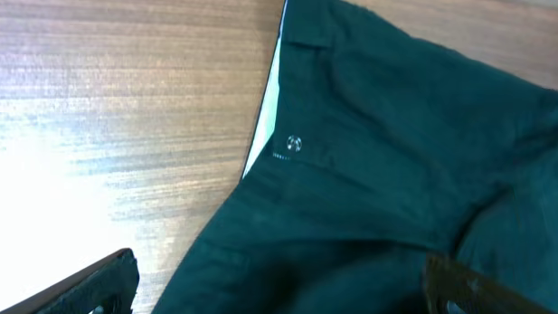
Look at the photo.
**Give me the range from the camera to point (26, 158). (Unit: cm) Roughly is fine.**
around 23 cm

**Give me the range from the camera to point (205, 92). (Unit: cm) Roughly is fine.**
around 28 cm

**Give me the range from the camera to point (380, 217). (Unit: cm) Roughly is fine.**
around 29 cm

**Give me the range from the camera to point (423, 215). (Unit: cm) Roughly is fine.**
around 30 cm

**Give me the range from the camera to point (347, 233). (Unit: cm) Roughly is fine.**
around 28 cm

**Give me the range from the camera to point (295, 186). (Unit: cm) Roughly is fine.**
around 27 cm

